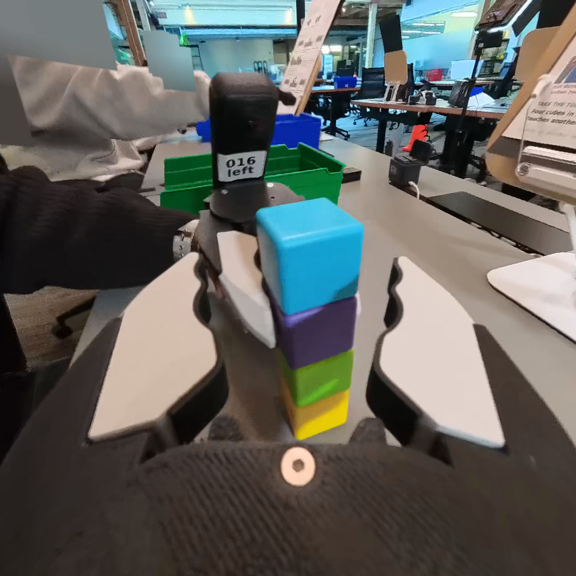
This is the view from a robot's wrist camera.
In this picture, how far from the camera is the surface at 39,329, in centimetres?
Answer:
137.5 centimetres, roughly.
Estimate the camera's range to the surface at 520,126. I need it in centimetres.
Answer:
I'd estimate 26.6 centimetres.
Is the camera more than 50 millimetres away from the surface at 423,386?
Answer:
Yes.
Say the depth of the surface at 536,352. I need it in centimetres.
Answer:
26.3 centimetres, roughly.
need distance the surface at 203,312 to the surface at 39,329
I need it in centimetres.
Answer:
Roughly 169.6 centimetres in a straight line.
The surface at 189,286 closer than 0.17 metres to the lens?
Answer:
Yes.
